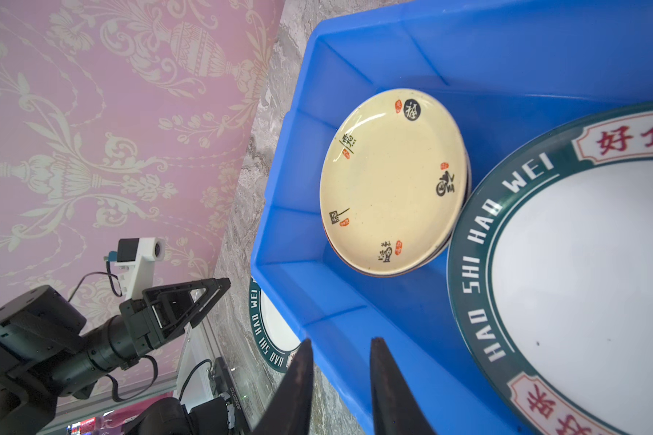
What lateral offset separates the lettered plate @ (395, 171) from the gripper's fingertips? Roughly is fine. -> Right by 0.05 m.
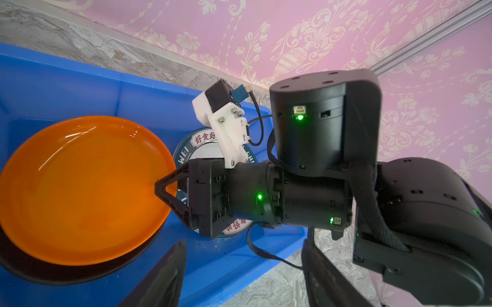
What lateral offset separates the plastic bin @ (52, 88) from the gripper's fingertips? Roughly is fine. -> Left by 0.19 m.
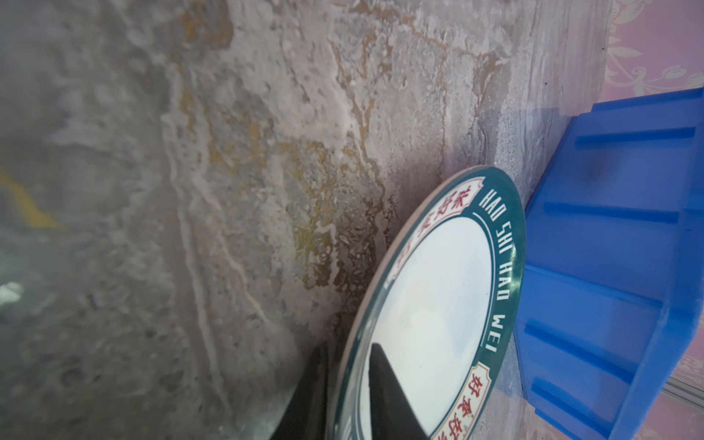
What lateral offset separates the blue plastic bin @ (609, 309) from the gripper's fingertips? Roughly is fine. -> Right by 0.17 m.
